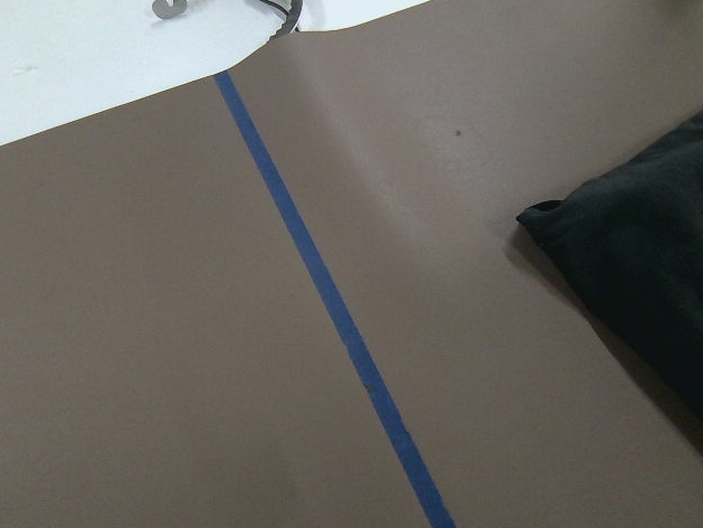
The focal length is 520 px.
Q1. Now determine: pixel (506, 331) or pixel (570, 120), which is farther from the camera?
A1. Pixel (570, 120) is more distant.

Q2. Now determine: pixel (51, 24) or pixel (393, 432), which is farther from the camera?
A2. Pixel (51, 24) is more distant.

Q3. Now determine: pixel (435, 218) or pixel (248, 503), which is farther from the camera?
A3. Pixel (435, 218) is more distant.

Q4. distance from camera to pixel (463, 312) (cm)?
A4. Somewhere near 28.1 cm.

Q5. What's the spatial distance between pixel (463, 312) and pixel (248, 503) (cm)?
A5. About 14.3 cm.

